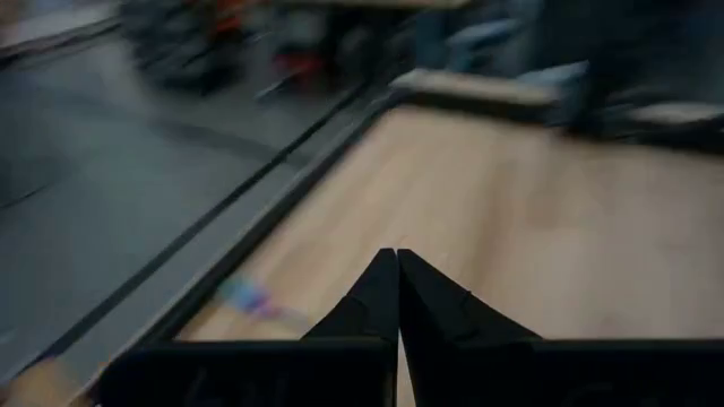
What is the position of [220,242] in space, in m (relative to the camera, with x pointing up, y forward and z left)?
(-0.165, 1.731, 0.685)

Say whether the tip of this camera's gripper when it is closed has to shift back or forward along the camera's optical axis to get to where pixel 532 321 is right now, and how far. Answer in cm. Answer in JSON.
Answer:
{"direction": "forward", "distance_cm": 26.2}

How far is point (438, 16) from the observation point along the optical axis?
2.100 meters

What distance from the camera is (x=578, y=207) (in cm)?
49.6

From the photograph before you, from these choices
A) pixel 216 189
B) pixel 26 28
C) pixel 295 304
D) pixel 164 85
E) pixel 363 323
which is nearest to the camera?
pixel 363 323

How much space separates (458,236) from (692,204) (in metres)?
0.324

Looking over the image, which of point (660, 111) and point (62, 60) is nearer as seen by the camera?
point (660, 111)

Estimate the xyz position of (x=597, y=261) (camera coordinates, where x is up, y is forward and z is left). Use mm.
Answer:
(-63, 424, -272)

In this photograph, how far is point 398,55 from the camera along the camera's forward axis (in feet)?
8.843

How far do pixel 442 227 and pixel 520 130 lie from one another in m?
0.299

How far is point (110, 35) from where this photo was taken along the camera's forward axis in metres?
4.280

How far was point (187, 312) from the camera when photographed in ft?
1.298

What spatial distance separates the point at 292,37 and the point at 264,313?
119.77 inches

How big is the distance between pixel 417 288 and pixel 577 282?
401 millimetres

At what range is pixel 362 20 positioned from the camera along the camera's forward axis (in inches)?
104.23

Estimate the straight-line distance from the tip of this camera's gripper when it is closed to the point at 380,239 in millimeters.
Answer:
366

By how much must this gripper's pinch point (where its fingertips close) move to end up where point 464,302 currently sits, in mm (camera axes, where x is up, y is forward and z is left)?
(0, -37, -10)

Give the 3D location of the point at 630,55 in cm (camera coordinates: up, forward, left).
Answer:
(22.8, 54.3, -39.9)

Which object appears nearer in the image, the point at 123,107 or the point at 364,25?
the point at 364,25

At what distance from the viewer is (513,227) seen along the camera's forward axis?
474 millimetres

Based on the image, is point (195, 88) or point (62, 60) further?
point (62, 60)

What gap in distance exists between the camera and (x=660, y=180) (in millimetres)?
530

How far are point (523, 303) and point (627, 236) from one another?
181 millimetres

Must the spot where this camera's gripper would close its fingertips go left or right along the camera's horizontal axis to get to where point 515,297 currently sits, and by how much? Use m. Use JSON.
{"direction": "right", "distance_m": 0.153}

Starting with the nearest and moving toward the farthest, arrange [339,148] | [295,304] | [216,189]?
[295,304] → [339,148] → [216,189]

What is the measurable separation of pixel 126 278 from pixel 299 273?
5.078 ft

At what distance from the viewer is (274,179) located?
214.0 cm
